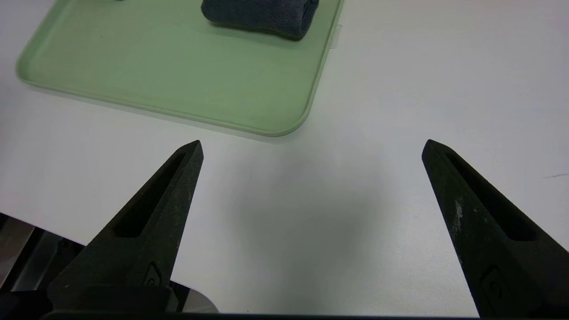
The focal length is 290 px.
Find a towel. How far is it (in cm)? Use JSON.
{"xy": [279, 16], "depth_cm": 27.2}
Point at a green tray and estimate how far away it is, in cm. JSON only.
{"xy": [137, 54], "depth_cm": 33.6}
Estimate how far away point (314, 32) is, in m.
0.299
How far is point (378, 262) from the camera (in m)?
0.219
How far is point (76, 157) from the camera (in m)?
0.306
